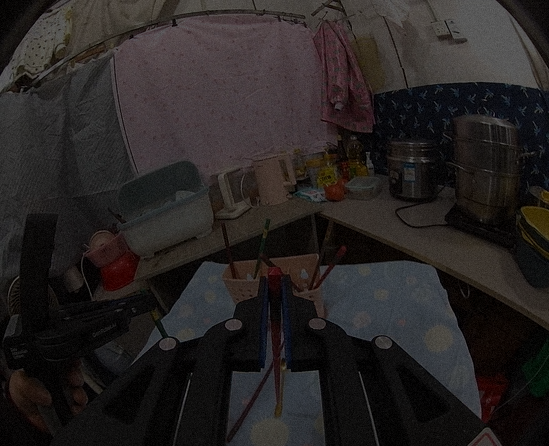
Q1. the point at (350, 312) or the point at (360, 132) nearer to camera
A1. The point at (350, 312).

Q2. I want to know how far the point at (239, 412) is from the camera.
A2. 9.8in.

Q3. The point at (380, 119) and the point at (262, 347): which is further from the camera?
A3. The point at (380, 119).

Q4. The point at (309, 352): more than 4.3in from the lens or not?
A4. No.

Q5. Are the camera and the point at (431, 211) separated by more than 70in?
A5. No.

